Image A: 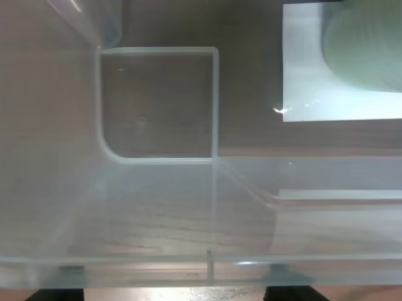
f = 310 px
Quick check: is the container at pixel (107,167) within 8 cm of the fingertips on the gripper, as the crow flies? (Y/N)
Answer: N.
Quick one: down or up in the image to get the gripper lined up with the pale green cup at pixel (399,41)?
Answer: Up.
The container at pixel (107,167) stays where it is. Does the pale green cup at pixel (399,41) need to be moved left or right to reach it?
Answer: Left.
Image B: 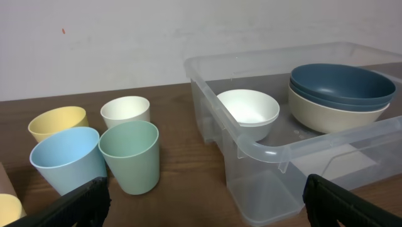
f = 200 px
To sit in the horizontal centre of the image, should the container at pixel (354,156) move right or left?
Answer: Left.
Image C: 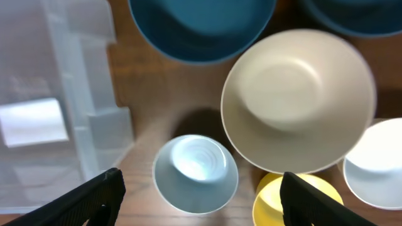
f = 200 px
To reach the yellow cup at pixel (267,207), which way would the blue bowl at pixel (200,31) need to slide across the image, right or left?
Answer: Right.
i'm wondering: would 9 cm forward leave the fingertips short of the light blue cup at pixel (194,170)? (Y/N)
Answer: Y.
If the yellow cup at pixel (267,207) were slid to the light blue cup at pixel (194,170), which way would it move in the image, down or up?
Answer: Up.
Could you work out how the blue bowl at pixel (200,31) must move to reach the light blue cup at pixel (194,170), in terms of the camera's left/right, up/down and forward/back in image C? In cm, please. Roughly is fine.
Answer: 1 cm to the left, 21 cm down, 4 cm forward.
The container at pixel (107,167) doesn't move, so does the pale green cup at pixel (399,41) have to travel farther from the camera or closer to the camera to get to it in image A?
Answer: Farther.
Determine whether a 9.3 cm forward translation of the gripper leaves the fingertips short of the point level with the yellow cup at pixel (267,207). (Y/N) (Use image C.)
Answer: Y.
